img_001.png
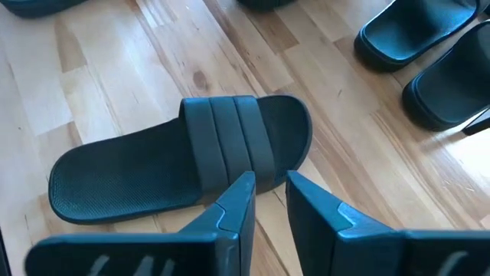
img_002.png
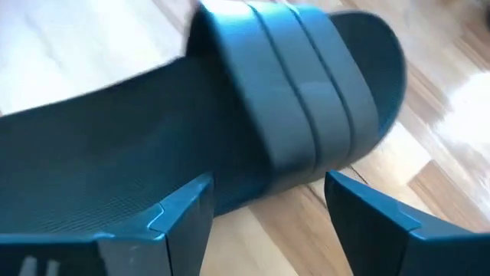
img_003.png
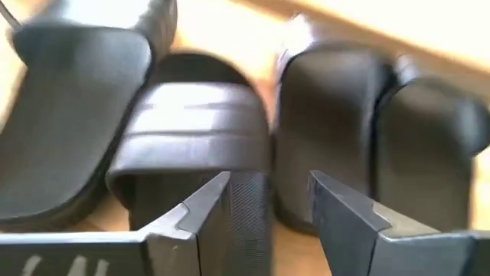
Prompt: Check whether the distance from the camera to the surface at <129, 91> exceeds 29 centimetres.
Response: No.

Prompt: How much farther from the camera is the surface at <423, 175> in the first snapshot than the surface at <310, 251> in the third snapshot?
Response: 11.2 centimetres.

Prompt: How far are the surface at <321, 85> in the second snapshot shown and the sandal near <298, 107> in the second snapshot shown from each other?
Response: 1.9 centimetres.

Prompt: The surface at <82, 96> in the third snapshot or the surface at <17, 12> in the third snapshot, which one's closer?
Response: The surface at <82, 96> in the third snapshot.

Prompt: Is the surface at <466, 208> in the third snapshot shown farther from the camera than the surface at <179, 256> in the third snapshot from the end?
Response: Yes.

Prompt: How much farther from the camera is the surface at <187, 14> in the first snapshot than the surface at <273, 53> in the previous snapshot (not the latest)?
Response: 24.5 centimetres.

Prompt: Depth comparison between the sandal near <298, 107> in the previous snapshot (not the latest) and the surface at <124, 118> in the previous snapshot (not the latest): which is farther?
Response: The surface at <124, 118> in the previous snapshot (not the latest).

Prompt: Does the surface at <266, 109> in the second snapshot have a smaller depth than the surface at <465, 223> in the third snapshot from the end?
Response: Yes.

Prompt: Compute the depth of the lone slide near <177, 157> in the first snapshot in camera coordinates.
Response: 25.1 centimetres.

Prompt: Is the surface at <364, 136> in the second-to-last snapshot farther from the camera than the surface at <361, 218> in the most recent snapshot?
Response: Yes.

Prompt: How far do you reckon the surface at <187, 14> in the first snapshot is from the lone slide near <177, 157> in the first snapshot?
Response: 22.4 centimetres.

